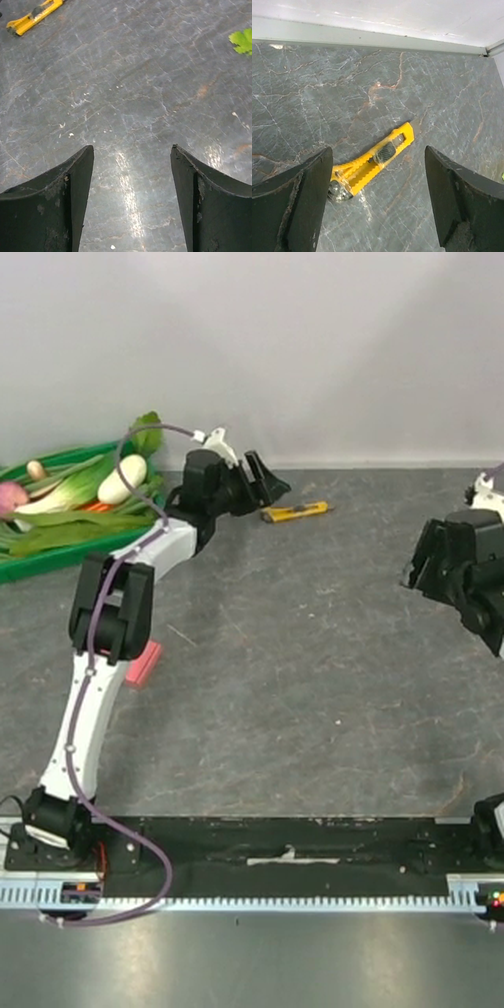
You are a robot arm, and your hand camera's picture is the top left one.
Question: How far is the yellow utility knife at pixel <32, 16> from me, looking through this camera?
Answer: 0.382 metres.

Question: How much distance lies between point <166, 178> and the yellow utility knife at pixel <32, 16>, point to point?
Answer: 0.374 metres.

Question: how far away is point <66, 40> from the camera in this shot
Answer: 0.373 metres.

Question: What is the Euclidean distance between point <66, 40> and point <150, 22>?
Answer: 0.154 metres.

